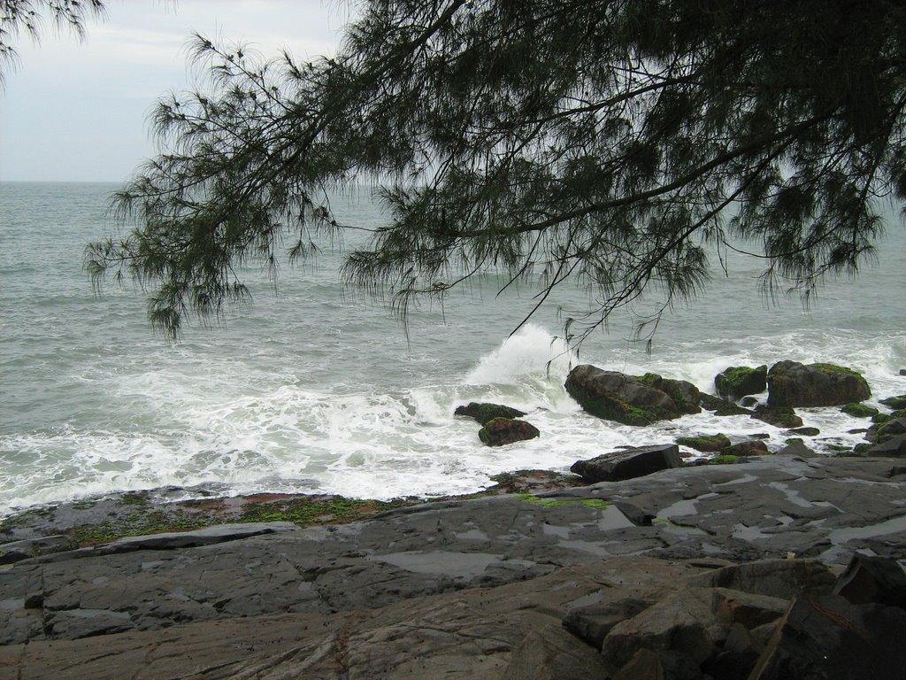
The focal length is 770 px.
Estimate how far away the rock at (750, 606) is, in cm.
286.5
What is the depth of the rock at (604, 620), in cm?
300.8
